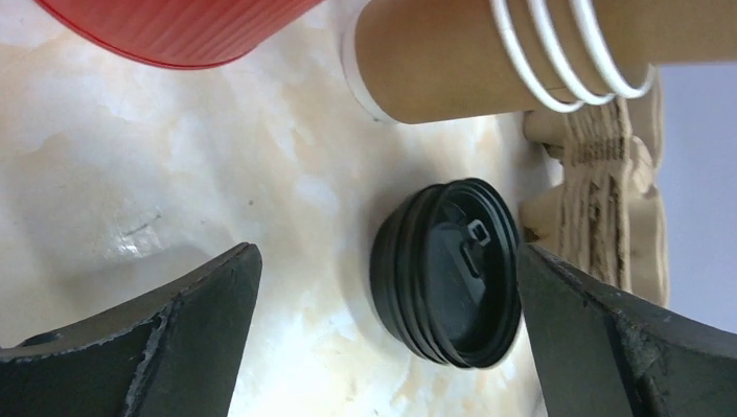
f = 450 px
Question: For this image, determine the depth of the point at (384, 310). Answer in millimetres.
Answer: Looks like 214 mm.

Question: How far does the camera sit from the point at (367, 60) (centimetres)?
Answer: Somewhere near 21.4 cm.

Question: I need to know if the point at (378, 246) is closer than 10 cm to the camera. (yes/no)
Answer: No

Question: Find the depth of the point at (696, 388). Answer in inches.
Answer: Roughly 2.4 in from the viewpoint.

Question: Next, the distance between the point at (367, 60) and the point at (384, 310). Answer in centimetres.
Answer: Around 11.9 cm.

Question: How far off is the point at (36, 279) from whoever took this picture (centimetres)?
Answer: 13.1 cm, roughly.

